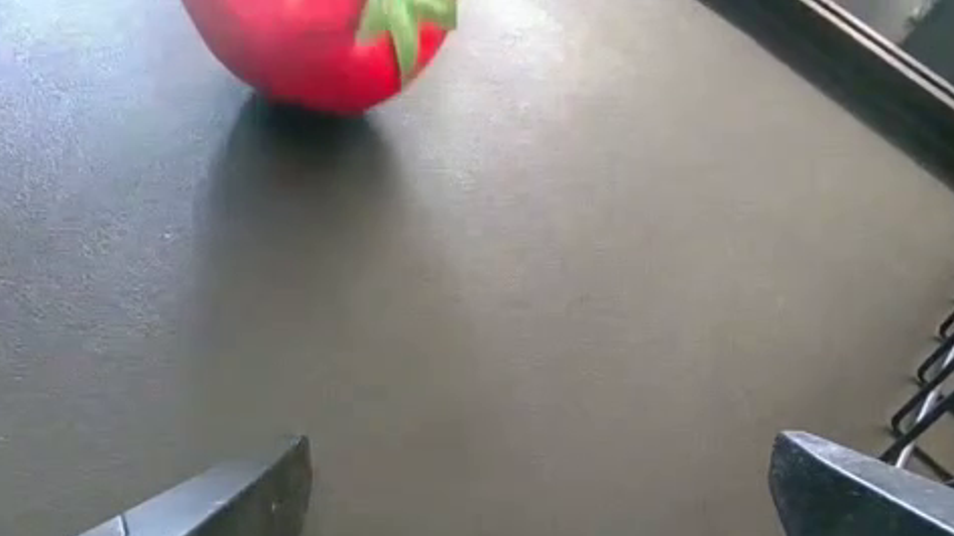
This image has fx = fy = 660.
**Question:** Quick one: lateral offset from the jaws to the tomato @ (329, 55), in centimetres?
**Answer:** Left by 4.7 cm.

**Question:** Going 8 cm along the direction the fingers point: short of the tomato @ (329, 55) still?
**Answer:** No.

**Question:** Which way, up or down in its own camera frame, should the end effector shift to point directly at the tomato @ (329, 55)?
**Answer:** Up.

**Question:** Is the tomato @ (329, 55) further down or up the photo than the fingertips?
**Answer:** Up.

